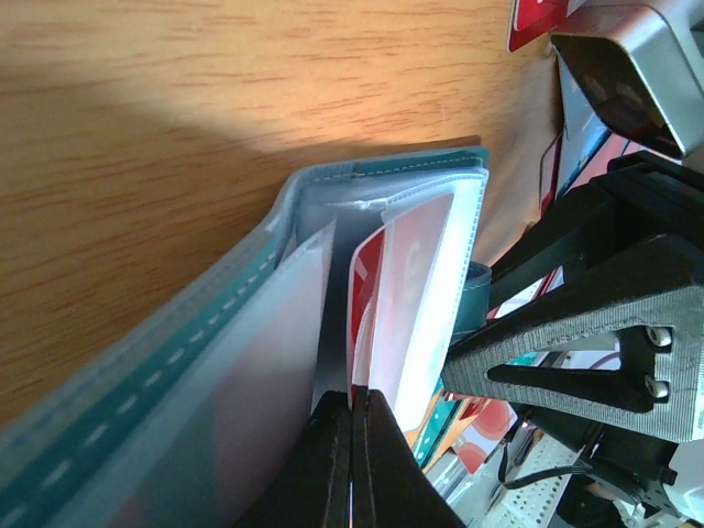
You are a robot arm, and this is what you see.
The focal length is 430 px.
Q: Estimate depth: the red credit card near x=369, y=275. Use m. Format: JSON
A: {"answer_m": 0.09}
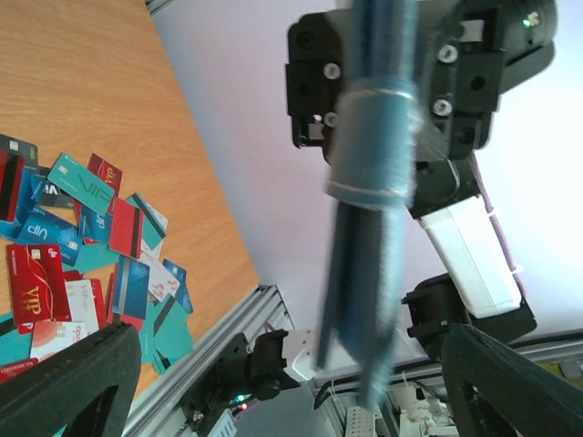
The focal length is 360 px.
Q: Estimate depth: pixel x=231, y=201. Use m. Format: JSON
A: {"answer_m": 0.86}
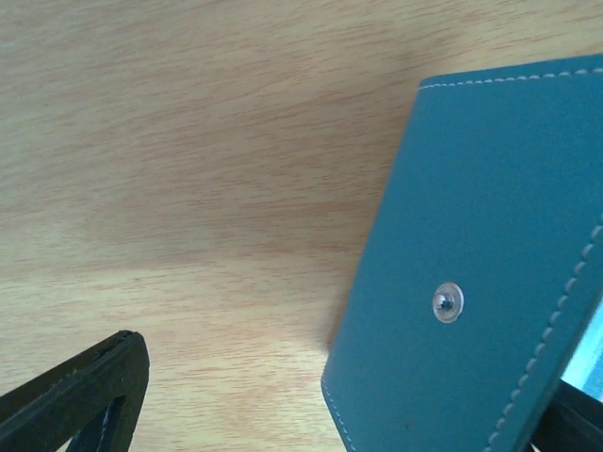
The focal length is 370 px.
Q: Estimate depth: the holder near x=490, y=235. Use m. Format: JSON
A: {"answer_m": 0.07}
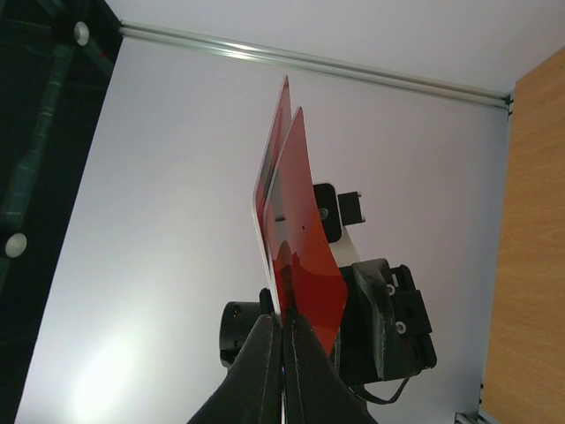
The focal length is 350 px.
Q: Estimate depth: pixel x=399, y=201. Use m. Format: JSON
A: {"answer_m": 0.80}
